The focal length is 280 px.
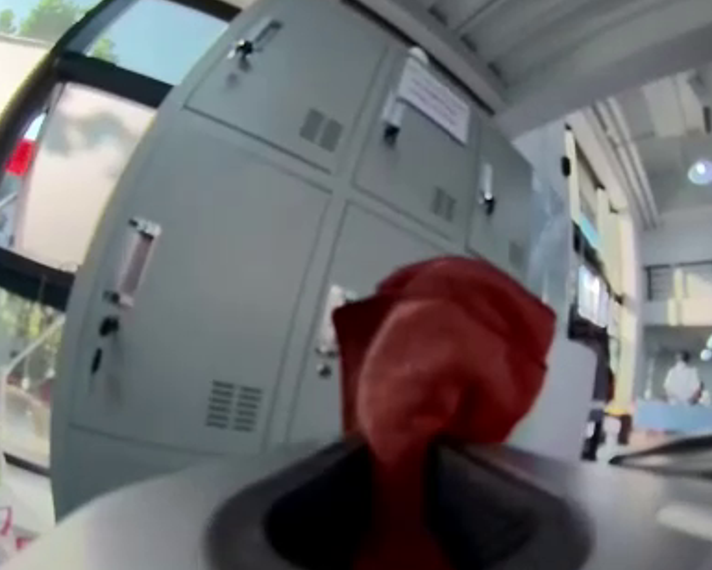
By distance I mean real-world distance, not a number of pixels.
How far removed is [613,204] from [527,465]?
6890 millimetres

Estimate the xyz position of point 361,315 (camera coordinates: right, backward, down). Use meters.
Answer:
(0.002, -0.120, 0.013)

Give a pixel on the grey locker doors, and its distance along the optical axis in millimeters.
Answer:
[222, 308], 353 millimeters

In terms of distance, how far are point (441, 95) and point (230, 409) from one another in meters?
0.782

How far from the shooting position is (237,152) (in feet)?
1.229

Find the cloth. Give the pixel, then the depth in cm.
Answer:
(431,371), 9.3 cm

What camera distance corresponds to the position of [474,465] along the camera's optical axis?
0.066 meters

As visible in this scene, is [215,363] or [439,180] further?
[439,180]

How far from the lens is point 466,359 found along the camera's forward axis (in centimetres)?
9.7

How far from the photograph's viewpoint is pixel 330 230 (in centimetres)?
43.5

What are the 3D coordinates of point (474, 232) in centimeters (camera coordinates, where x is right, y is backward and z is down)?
(27.2, -60.3, -12.5)

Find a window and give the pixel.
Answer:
[0,189]

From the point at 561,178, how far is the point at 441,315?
9.120ft

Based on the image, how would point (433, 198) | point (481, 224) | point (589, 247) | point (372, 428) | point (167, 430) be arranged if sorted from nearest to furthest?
1. point (372, 428)
2. point (167, 430)
3. point (433, 198)
4. point (481, 224)
5. point (589, 247)

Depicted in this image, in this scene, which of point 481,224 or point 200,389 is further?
point 481,224

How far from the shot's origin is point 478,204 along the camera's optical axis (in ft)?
2.035

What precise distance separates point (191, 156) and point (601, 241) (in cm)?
528.0

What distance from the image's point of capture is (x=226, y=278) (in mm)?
359

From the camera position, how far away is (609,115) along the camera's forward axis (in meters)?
2.762

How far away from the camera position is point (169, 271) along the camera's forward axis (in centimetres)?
32.5
